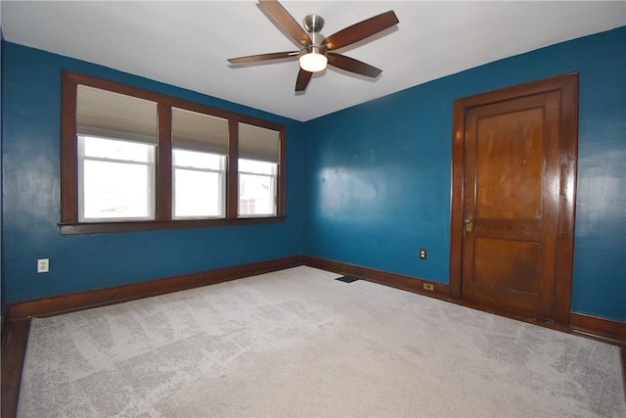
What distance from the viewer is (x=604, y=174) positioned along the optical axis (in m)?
2.30

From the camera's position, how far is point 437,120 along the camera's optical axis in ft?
10.9

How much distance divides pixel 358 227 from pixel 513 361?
252 cm

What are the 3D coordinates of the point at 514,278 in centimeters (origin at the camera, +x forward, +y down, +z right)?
(280, 72, 208)

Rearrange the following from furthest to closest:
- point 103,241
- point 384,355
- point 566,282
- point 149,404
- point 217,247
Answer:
point 217,247
point 103,241
point 566,282
point 384,355
point 149,404

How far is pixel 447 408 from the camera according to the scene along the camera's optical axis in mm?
1494

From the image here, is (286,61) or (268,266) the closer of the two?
(286,61)

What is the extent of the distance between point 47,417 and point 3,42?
10.5 feet

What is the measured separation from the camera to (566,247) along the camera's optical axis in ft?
8.11

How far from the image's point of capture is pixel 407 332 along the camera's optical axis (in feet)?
7.80

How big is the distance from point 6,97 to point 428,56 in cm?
408

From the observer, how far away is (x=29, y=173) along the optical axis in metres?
2.64

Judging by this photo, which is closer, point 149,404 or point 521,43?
point 149,404

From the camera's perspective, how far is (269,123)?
15.0ft

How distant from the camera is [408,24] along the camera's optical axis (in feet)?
7.40

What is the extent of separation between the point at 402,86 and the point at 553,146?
1.77 m

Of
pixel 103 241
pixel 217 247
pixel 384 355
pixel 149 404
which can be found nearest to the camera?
pixel 149 404

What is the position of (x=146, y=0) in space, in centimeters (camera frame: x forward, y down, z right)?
(202, -155, -124)

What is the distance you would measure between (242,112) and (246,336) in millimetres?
3247

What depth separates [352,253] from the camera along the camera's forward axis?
4281 millimetres

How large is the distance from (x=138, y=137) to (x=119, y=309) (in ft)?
6.36

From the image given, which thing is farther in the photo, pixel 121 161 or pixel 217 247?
pixel 217 247

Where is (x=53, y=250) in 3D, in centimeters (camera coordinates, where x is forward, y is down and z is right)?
(275, 42, -263)
